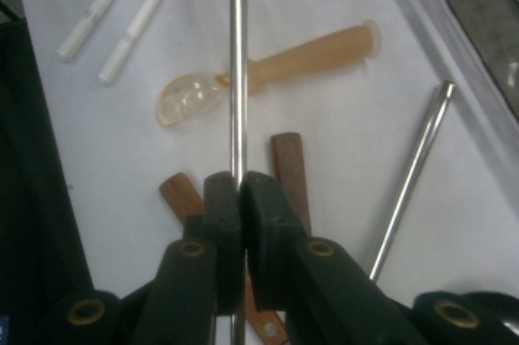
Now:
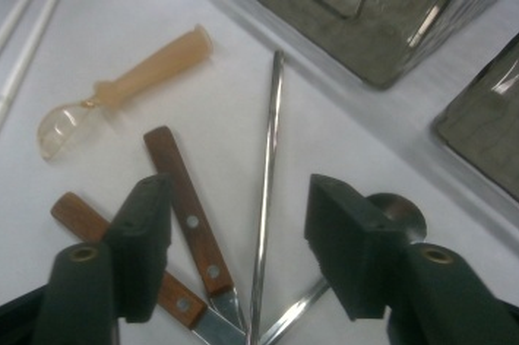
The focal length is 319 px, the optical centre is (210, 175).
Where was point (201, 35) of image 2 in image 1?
[368, 34]
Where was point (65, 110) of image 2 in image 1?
[196, 81]
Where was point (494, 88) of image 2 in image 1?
out of view
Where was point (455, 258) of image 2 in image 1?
on the gripper
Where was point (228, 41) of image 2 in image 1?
[392, 46]
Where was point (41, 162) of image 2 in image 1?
[156, 125]
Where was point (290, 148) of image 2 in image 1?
[420, 200]
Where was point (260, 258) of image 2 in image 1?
hidden
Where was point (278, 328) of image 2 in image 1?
out of view
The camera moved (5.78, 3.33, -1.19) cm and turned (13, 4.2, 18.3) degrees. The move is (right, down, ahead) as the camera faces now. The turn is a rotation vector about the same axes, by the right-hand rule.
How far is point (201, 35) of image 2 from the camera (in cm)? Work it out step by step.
Same point in image 1: (368, 34)
Lens distortion: small
With the camera's turn undone = (368, 34) rotated by (-13, -4.2, -18.3) degrees = (293, 82)
Parallax in x = 293 - 201 = 92 px
Pixels from centre = 293 - 210 = 83 px
Depth = (focal length · move right - pixels from centre · move ahead) / parallax = (319 · 5.78 - 83 · (-1.19)) / 92 = (1843.82 - (-98.77)) / 92 = 1942.59 / 92 = 21.1 cm
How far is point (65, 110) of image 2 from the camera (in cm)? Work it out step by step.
Same point in image 1: (196, 81)
Lens distortion: small
With the camera's turn undone = (196, 81) rotated by (-13, -4.2, -18.3) degrees = (157, 167)
Parallax in x = 157 - 65 = 92 px
Pixels from centre = 157 - 210 = -53 px
Depth = (focal length · move right - pixels from centre · move ahead) / parallax = (319 · 5.78 - (-53) · (-1.19)) / 92 = (1843.82 - 63.07) / 92 = 1780.75 / 92 = 19.4 cm
